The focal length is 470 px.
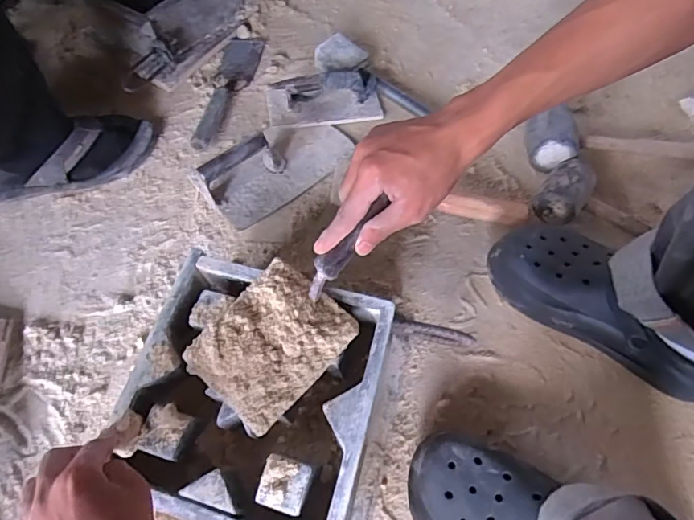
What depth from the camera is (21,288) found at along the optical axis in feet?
2.055

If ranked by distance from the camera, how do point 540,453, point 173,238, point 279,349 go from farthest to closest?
point 173,238 → point 540,453 → point 279,349

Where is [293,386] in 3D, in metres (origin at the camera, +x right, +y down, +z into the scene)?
(-0.049, 0.113, 0.421)

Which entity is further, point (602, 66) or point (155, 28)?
point (155, 28)

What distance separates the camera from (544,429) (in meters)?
0.521

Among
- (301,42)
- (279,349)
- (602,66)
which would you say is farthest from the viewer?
(301,42)

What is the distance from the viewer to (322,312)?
446 millimetres

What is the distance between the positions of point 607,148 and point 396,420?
0.505 meters

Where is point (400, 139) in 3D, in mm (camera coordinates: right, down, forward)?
(42, -96, 367)

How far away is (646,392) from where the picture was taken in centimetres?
53.3

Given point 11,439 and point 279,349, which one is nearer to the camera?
point 279,349

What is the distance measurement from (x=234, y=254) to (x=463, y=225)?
1.052 ft

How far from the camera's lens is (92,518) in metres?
0.305

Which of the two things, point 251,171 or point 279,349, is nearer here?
point 279,349

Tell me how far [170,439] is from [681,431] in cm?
51.8

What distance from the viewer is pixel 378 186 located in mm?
360

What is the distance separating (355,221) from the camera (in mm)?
384

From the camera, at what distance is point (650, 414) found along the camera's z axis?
52.3 centimetres

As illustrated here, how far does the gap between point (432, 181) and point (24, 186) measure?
25.15 inches

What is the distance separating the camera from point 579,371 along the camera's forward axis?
0.547 meters

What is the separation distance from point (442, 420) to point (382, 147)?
1.073 feet

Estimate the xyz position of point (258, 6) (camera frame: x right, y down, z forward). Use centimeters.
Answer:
(-16.8, -47.9, 85.5)

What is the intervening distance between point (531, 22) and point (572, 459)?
756mm
